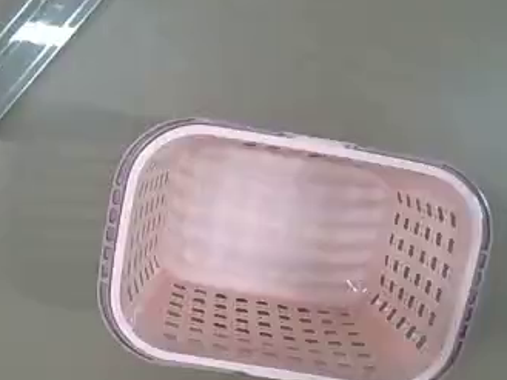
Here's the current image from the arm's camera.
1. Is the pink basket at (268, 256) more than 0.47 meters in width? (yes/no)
No
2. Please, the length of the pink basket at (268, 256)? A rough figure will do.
Roughly 0.30 meters
